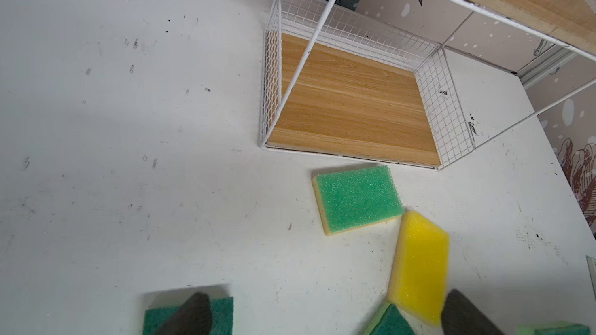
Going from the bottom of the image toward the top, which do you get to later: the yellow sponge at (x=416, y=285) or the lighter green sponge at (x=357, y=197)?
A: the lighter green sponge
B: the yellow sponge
A
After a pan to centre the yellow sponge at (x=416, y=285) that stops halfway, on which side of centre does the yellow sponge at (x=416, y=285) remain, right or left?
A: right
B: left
A
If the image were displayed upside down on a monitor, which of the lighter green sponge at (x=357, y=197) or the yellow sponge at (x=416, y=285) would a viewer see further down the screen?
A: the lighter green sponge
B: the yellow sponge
A
